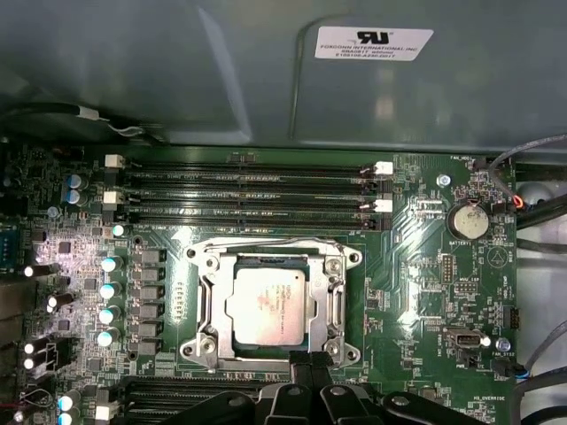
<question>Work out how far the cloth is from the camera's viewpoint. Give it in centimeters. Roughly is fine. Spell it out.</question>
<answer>Can't see any cloth</answer>
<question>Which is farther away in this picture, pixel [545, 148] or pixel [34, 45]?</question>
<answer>Pixel [545, 148]</answer>
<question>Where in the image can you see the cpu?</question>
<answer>[275, 306]</answer>
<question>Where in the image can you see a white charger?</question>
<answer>Not in view</answer>
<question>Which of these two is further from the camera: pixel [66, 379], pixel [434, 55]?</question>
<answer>Pixel [66, 379]</answer>
